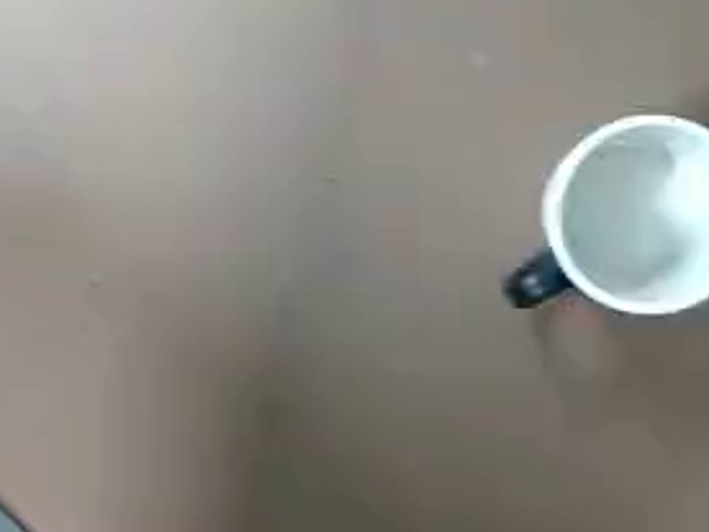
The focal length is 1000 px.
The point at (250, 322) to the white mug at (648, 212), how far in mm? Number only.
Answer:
235
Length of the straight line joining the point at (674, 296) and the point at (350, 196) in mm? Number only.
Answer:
188
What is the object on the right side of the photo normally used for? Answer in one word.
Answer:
Drinking
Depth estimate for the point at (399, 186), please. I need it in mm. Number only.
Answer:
573
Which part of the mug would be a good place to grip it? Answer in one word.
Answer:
Handle
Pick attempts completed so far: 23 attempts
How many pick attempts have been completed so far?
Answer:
23 attempts
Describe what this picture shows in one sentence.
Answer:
A mug with a white inside and a dark handle sits on a plain brownish surface, partly cut off by the right edge of the photo.
